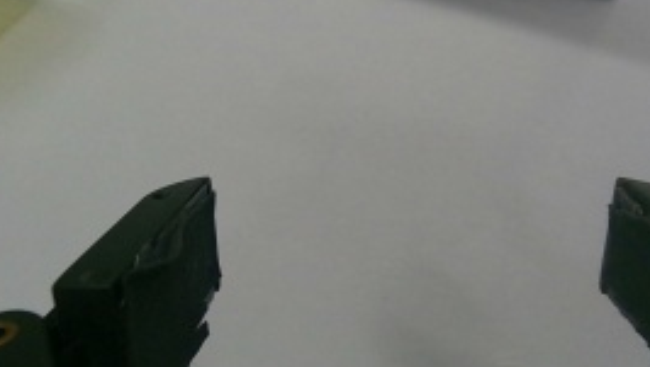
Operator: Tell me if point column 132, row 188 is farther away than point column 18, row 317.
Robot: yes
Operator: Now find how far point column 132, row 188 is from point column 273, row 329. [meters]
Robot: ~0.072 meters
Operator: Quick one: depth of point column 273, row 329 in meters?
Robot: ~0.148 meters
